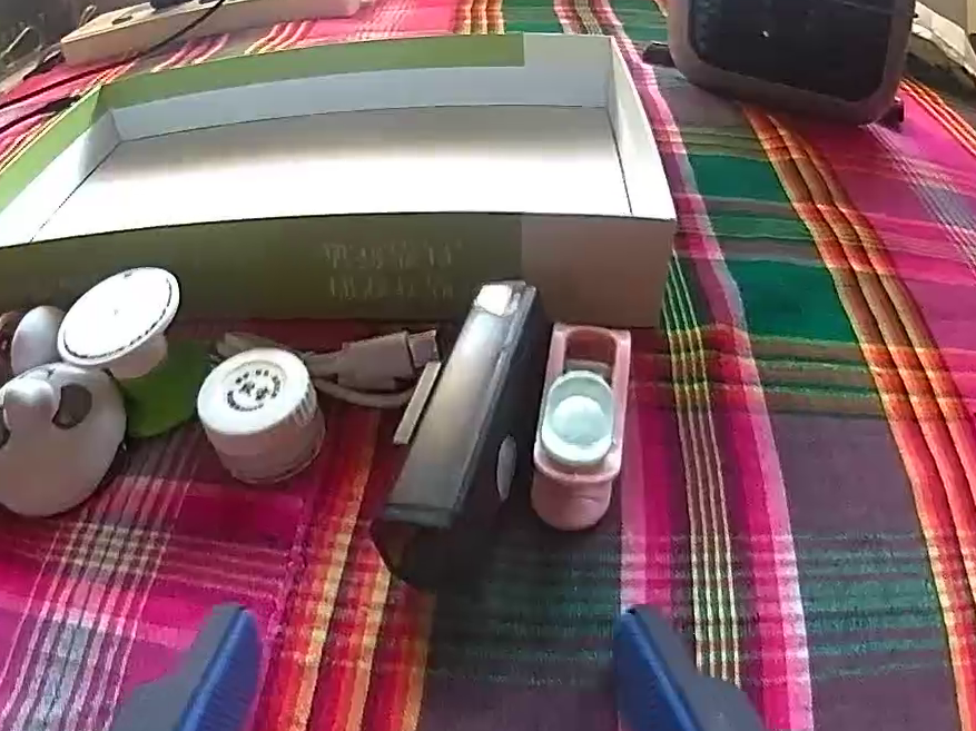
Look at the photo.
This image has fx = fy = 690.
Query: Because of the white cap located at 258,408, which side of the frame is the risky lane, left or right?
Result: left
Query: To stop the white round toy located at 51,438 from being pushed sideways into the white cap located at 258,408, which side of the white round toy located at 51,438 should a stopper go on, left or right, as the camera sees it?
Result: right
